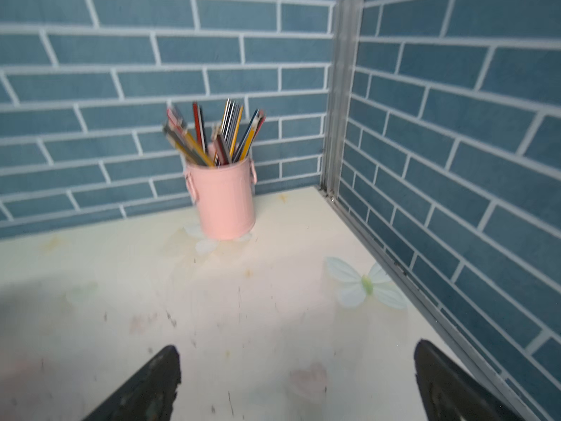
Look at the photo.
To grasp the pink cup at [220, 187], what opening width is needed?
8.8 cm

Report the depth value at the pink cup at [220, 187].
34.5 cm

